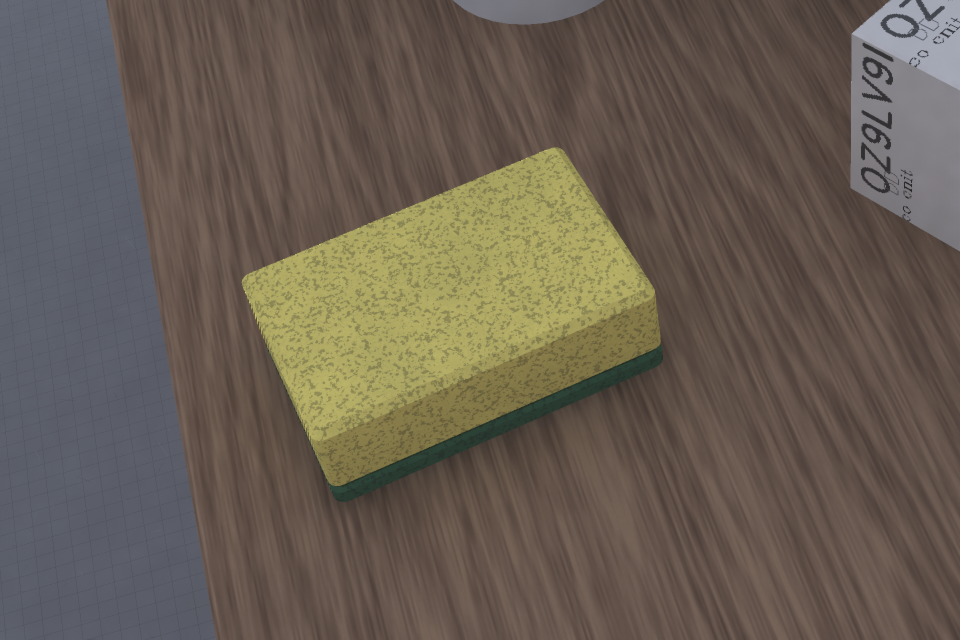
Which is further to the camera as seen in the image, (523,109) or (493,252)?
(523,109)

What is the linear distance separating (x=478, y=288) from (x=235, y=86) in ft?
0.445

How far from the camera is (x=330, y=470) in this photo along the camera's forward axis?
42.9 cm

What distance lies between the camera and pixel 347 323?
437mm

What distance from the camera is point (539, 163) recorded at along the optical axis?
1.508 ft

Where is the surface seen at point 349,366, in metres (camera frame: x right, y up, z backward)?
(-0.030, -0.011, -0.429)

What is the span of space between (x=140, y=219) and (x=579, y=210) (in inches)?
39.89

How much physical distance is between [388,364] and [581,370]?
47mm

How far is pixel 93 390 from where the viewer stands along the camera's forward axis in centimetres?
132.0

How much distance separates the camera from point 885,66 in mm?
433

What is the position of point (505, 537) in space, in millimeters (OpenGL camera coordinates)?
(6, -50, -427)

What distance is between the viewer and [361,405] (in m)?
0.421

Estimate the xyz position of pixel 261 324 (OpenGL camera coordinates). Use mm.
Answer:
(-52, -1, -443)

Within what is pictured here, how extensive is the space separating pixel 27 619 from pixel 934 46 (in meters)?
0.915

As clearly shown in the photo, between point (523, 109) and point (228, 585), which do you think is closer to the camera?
point (228, 585)

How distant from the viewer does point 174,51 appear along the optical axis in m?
0.550

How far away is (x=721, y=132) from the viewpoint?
1.628 ft

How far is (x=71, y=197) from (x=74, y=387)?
190mm

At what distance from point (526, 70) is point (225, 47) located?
0.303ft

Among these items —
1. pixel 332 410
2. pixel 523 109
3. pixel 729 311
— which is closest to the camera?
pixel 332 410

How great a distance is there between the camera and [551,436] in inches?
17.44

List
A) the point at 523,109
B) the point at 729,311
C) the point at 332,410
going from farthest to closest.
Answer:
the point at 523,109, the point at 729,311, the point at 332,410
